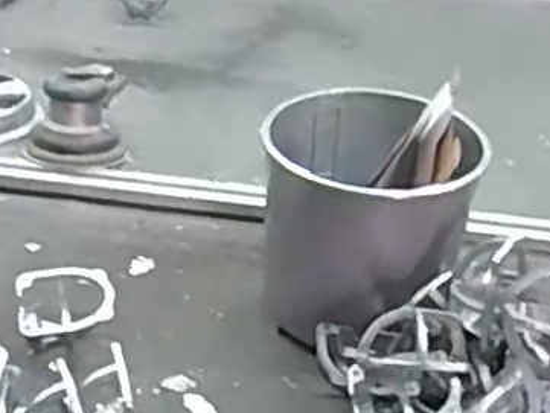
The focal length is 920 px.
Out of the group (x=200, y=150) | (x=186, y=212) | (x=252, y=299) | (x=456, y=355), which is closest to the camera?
(x=456, y=355)

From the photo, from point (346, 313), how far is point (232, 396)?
0.12 meters

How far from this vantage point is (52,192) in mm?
997

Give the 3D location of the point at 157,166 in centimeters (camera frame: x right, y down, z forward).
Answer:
(-13.5, -4.5, 105.2)

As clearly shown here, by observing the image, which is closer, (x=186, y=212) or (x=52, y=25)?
(x=186, y=212)

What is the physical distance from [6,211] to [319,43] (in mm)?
654

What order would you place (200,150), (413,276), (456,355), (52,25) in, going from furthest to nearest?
(52,25), (200,150), (413,276), (456,355)

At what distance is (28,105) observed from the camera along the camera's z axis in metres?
1.14

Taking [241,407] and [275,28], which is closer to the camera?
[241,407]

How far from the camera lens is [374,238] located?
728 millimetres

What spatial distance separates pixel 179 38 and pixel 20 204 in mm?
539

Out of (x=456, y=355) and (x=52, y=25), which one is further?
(x=52, y=25)

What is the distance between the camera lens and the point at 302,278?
0.77 metres

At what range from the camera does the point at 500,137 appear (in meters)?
1.16

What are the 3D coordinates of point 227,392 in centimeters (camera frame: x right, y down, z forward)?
(-3.9, 15.3, 74.4)

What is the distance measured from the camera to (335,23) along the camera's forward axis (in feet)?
4.92

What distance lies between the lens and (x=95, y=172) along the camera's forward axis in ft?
3.36

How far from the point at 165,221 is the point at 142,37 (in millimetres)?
548

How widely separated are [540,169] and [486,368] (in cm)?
52.7

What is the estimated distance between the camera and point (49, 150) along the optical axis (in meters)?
1.04

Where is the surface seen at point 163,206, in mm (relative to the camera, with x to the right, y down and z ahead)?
(-121, 0, 991)

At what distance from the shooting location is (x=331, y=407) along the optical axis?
0.73 metres

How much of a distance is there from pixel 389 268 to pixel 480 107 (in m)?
0.53
